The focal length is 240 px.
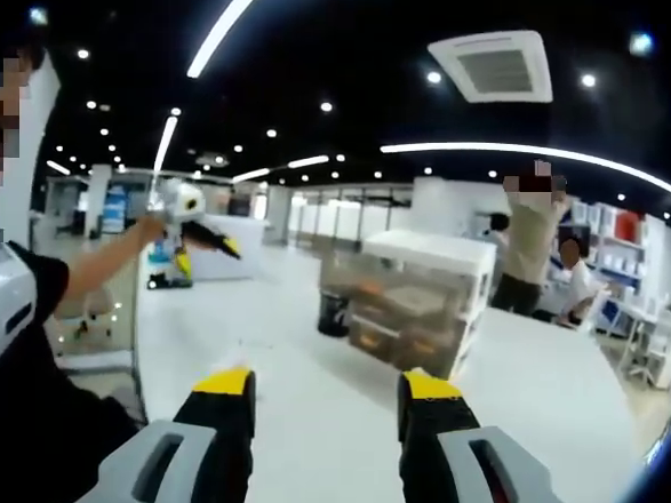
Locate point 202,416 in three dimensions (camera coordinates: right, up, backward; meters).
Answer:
(-0.045, -0.055, -0.058)

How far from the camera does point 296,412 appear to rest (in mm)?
266

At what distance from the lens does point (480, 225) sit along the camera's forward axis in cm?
428.5

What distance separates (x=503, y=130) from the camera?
8.110 ft

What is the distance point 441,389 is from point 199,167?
627.2cm

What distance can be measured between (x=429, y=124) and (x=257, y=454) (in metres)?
3.765

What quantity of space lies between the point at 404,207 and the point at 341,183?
4.973ft

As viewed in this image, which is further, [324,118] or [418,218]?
[418,218]

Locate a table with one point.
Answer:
(532,373)

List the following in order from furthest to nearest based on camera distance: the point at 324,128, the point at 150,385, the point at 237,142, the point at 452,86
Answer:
the point at 237,142, the point at 324,128, the point at 452,86, the point at 150,385

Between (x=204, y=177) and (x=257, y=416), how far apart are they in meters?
6.024

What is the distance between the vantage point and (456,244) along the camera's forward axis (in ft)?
1.310

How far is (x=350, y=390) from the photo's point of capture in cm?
33.0

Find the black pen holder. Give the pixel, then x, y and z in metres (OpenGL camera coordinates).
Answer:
(334, 312), at (-0.002, -0.137, -0.532)

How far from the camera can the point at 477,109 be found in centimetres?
225.8

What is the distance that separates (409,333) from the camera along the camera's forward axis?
38.2 centimetres

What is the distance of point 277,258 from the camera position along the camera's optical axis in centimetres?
148.1

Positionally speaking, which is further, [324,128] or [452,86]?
[324,128]

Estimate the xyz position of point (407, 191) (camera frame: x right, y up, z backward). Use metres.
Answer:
(1.623, 1.363, -5.197)
